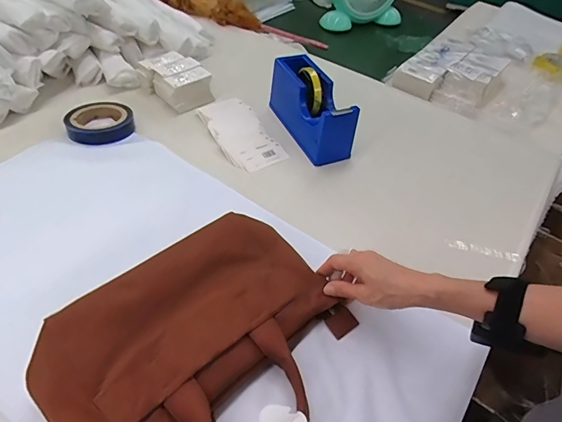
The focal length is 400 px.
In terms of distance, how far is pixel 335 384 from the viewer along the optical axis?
452 millimetres

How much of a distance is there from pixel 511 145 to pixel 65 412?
895mm

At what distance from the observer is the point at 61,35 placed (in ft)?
2.51

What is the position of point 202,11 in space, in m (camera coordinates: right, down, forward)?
(-0.207, -0.529, 1.067)

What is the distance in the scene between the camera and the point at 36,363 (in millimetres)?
374

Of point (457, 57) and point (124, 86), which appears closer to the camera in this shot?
point (124, 86)

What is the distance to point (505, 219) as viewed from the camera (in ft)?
3.10

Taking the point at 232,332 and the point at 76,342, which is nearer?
the point at 76,342

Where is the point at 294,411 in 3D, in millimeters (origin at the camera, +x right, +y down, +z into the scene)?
(14, 200, 401)

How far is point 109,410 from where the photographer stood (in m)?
0.36

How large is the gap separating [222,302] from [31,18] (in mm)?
613

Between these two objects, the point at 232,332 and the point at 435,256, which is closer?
the point at 232,332

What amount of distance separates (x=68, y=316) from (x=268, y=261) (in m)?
0.22

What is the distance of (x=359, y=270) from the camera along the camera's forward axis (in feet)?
1.48

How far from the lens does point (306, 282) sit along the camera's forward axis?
0.50 meters

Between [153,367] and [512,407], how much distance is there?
1.00 metres

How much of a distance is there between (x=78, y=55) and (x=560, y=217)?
128.1 cm

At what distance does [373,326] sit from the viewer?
48.8cm

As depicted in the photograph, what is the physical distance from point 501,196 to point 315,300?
0.66m

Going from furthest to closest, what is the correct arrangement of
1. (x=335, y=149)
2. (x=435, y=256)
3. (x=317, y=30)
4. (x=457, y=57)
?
(x=317, y=30), (x=457, y=57), (x=435, y=256), (x=335, y=149)

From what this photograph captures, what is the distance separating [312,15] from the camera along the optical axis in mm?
1268

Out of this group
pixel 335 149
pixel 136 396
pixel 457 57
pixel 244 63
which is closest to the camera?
pixel 136 396

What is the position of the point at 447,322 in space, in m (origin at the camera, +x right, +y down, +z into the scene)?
(0.197, 0.131, 0.474)
